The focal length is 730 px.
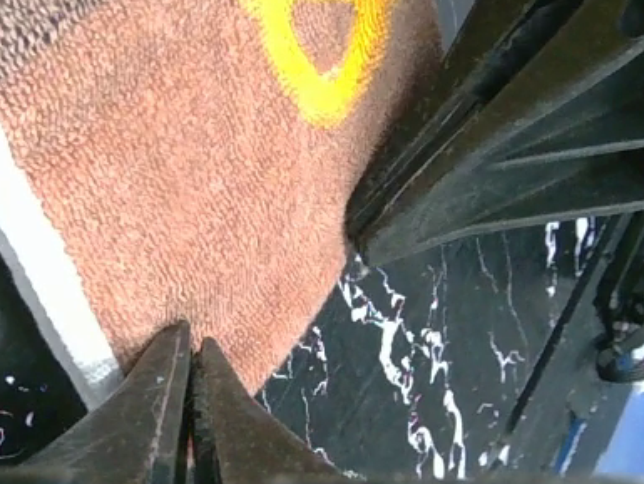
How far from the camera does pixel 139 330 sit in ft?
0.427

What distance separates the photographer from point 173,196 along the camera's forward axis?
0.133 meters

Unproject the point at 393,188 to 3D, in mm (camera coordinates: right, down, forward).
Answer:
(17, -13, 184)

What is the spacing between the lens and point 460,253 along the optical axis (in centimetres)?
26.9

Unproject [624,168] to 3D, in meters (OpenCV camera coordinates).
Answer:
(0.076, -0.019, 0.201)

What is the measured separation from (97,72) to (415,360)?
16.5 centimetres

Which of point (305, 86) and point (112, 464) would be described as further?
point (305, 86)

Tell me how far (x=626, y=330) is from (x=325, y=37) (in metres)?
0.339

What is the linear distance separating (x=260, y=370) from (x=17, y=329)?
0.198 ft

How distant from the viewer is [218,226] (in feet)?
0.472

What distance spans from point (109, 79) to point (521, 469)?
306 millimetres

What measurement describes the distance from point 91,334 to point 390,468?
15.0 centimetres

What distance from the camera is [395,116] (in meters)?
0.194

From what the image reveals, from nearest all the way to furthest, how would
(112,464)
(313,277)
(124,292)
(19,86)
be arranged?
(112,464), (19,86), (124,292), (313,277)

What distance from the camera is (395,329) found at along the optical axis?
23.5 cm

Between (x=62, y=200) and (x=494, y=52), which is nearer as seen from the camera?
(x=62, y=200)

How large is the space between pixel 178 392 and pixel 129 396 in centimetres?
1.1

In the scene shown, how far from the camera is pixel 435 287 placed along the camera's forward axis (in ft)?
0.840

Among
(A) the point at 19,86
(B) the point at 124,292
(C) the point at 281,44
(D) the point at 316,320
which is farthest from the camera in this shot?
(D) the point at 316,320

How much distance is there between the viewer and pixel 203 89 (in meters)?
0.135

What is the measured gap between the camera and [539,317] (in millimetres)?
347

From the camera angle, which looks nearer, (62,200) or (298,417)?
(62,200)

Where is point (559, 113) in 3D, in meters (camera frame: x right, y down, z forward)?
(0.053, -0.029, 0.178)
